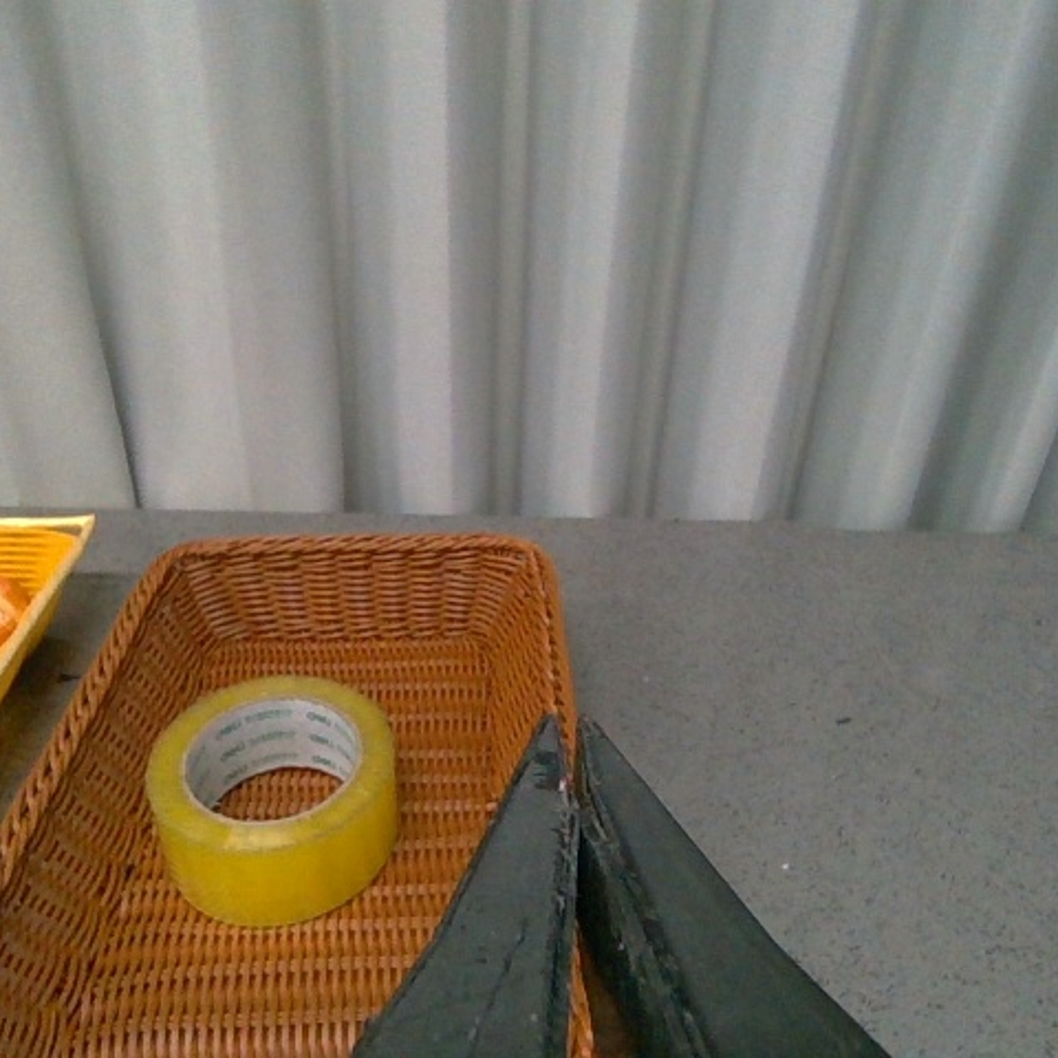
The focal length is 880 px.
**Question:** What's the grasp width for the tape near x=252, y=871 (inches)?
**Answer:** 4

